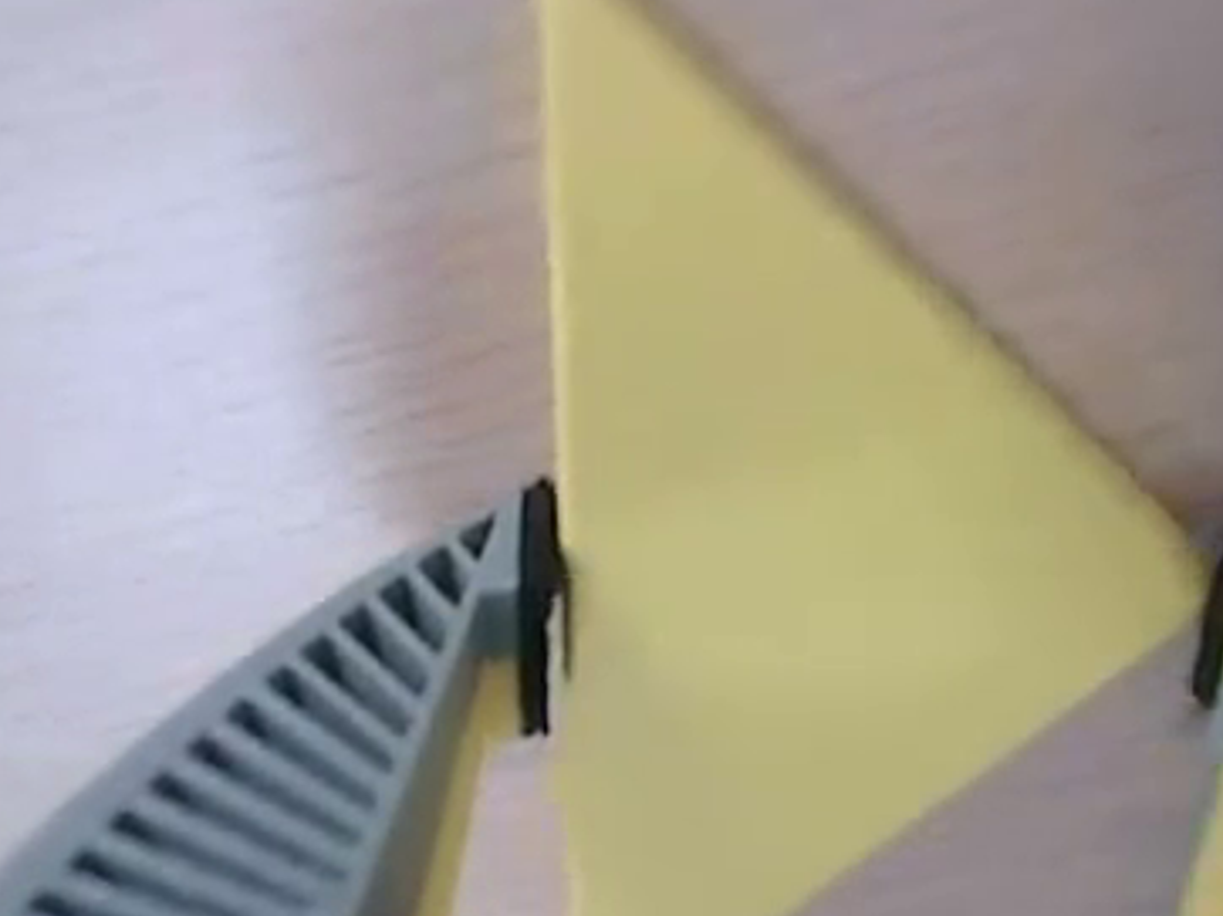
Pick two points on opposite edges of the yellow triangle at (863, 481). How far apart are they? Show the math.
True size: about 4.3 cm
Edge pixels: (561, 490), (1125, 475)
Size in the image = sqrt((1125 - 561)^2 + (490 - 475)^2) = 564 px
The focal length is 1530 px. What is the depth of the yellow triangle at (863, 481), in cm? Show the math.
Distance = focal length * true size / size in the image = 1530 * 4.3 / 564 = 11.7 cm
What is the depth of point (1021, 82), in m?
0.105
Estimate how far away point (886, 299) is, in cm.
11.2
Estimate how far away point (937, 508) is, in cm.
11.9
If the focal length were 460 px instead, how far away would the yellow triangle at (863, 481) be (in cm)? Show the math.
Distance = focal length * true size / size in the image = 460 * 4.3 / 564 = 3.5 cm
